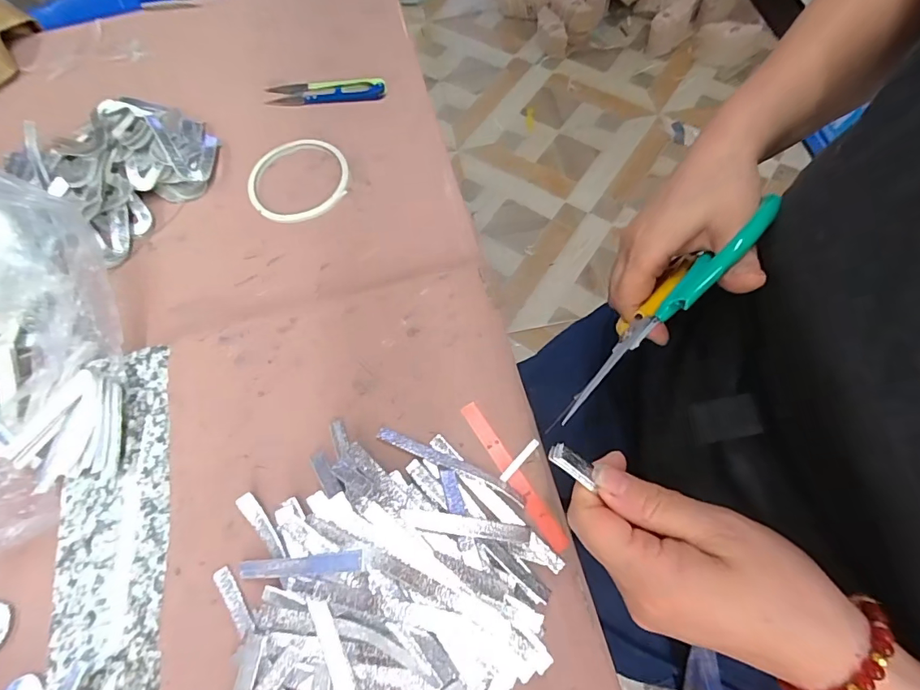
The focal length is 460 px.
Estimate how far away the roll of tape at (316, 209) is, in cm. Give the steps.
Opposite edges: (247, 180), (349, 180)
Physical span ≈ 9.1 cm
Span in pixels = 349 − 247 = 102 px
Depth = focal length × physical span ÷ span in pixels = 460 × 9.1 ÷ 102 = 41.0 cm
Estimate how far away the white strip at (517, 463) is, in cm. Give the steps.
Opposite edges: (537, 440), (501, 481)
Physical span ≈ 3.3 cm
Span in pixels = √((537 − 501)² + (481 − 440)²) = 55 px
Depth = focal length × physical span ÷ span in pixels = 460 × 3.3 ÷ 55 = 27.6 cm
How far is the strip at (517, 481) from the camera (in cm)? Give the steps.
Opposite edges: (467, 405), (564, 551)
Physical span ≈ 10.7 cm
Span in pixels = √((564 − 467)² + (551 − 405)²) = 175 px
Depth = focal length × physical span ÷ span in pixels = 460 × 10.7 ÷ 175 = 28.1 cm
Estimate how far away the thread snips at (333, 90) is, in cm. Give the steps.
Opposite edges: (269, 102), (386, 93)
Physical span ≈ 11.6 cm
Span in pixels = √((386 − 269)² + (102 − 93)²) = 117 px
Depth = focal length × physical span ÷ span in pixels = 460 × 11.6 ÷ 117 = 45.6 cm
